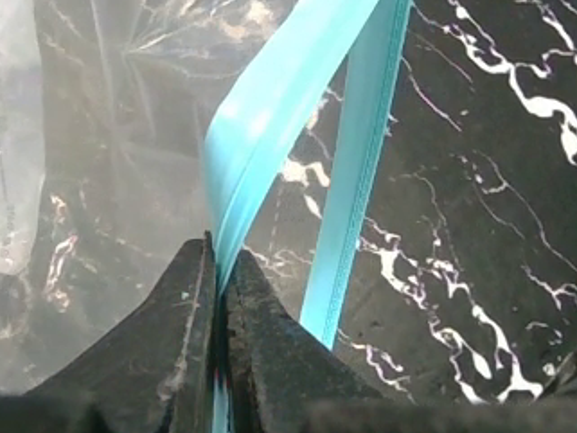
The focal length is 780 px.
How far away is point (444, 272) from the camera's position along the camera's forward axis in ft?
1.325

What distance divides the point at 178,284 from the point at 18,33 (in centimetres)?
25.3

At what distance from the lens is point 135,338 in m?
0.097

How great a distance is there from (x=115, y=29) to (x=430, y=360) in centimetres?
22.0

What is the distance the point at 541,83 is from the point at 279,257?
19.3cm

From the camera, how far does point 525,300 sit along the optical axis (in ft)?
1.383

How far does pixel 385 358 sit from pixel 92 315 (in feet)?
0.469

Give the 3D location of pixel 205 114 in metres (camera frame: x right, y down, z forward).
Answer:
(-0.039, -0.048, 0.362)

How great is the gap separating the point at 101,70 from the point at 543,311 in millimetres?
261

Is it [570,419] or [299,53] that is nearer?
[570,419]

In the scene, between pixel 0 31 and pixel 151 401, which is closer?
pixel 151 401

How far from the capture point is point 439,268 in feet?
1.321

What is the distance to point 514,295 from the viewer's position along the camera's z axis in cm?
41.9

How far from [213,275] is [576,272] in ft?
1.165

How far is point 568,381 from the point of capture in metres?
0.426

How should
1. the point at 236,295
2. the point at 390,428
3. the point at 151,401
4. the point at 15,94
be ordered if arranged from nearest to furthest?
the point at 390,428 < the point at 151,401 < the point at 236,295 < the point at 15,94

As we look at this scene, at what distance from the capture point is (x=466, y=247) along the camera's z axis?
1.350ft

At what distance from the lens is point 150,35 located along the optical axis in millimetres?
356

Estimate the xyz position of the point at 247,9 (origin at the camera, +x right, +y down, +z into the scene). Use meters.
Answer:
(-0.021, -0.102, 0.378)

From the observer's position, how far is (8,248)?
318 mm

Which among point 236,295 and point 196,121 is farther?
point 196,121

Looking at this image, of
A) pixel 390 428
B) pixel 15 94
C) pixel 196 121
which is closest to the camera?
pixel 390 428

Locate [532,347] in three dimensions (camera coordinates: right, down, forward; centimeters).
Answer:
(12.7, 6.8, 42.0)
